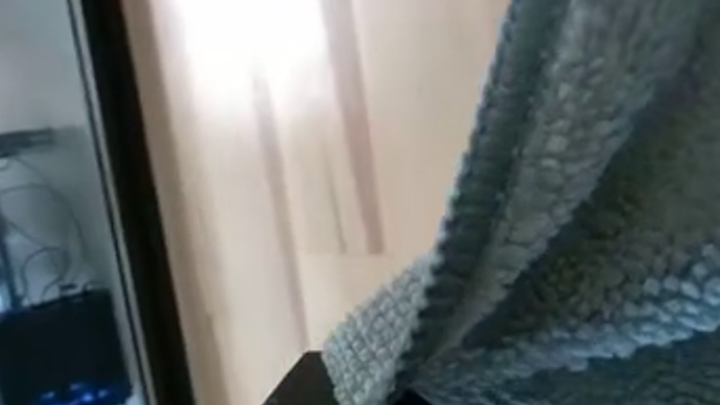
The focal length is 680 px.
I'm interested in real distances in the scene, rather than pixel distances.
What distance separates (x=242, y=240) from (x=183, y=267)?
0.184ft

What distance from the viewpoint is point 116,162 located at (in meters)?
0.30

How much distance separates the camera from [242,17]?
0.24m

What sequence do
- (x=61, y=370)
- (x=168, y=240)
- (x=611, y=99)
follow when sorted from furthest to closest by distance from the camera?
(x=61, y=370) → (x=168, y=240) → (x=611, y=99)

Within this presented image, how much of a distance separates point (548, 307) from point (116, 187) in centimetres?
24.2

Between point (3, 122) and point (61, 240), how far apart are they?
591mm

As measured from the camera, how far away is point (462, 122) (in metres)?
0.17

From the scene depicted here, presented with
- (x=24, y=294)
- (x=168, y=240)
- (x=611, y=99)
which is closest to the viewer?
(x=611, y=99)

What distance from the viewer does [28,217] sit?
2645 millimetres

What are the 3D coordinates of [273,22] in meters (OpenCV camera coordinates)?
(-0.029, -0.058, 0.224)

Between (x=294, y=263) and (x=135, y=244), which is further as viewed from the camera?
(x=135, y=244)

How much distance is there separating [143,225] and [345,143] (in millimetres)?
144

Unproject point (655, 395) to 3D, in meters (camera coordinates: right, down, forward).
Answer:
(0.046, 0.030, 0.108)

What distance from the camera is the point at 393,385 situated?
87mm

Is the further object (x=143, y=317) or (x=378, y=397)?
(x=143, y=317)

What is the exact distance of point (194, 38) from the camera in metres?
0.26

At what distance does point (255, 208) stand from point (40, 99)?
2584 millimetres

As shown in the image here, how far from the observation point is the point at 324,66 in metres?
0.21

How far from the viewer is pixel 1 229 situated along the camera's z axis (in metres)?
2.68

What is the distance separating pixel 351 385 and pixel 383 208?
0.11m

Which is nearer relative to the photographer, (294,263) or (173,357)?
(294,263)

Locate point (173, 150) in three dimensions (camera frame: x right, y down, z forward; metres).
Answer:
(-0.082, -0.023, 0.291)

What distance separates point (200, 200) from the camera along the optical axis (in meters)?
0.28
